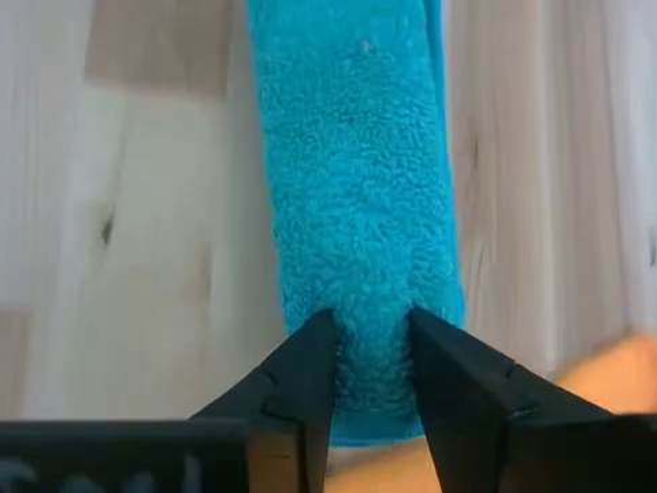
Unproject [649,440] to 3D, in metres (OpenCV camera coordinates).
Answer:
(0.026, 0.016, 0.036)

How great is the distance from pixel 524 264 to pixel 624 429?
0.479 ft

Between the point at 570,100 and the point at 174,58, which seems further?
the point at 570,100

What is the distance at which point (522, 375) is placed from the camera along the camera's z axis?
0.070 m

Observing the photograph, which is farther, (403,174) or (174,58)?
(174,58)

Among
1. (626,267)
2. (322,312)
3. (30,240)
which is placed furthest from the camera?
(626,267)

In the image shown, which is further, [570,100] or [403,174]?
[570,100]

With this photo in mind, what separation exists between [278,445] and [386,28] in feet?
0.366

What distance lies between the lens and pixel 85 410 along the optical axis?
0.134m

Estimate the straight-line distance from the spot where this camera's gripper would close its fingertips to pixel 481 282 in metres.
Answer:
0.078

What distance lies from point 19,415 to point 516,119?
0.206m

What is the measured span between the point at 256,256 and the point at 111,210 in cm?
4.9

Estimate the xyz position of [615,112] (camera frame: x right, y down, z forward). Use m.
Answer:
(0.128, -0.059, 0.198)

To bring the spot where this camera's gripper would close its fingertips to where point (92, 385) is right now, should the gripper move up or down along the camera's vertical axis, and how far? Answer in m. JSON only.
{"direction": "down", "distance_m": 0.024}

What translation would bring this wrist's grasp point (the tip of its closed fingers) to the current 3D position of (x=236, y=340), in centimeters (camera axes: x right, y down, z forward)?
(-4.0, 1.2, 3.7)

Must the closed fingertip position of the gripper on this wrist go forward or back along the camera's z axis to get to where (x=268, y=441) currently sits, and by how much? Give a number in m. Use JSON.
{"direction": "back", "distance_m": 0.069}

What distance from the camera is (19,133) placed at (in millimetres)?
142

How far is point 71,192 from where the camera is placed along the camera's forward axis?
143mm

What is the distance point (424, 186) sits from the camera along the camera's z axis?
4.44 inches

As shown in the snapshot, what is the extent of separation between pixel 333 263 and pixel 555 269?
4.51 inches

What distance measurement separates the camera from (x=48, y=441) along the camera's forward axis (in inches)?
1.38

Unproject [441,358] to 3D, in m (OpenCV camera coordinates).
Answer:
(0.021, 0.020, 0.081)

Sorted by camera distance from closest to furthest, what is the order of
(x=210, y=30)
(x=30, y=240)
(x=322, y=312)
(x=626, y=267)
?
(x=322, y=312), (x=30, y=240), (x=210, y=30), (x=626, y=267)

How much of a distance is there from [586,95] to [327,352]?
181mm

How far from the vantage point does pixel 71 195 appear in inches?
5.60

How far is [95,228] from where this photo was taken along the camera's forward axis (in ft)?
0.467

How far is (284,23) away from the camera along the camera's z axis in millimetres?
124
